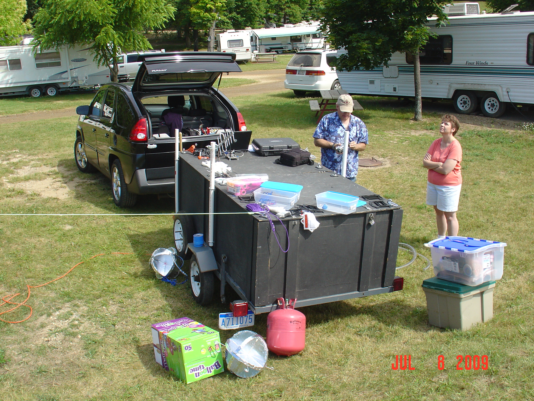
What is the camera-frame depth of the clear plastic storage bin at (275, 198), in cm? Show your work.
Opposite edges: (253, 194), (297, 201)
Actual size across the line of sight ≈ 35.6 cm
Apparent size = √((297 - 253)² + (201 - 194)²) = 45 px
Focal length ≈ 470 px
Depth = focal length · actual size / apparent size = 470 · 35.6 / 45 = 371.8 cm
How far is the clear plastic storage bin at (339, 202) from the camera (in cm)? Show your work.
Opposite edges: (315, 198), (356, 206)
Actual size across the line of sight ≈ 32.9 cm
Apparent size = √((356 - 315)² + (206 - 198)²) = 42 px
Depth = focal length · actual size / apparent size = 470 · 32.9 / 42 = 368.2 cm
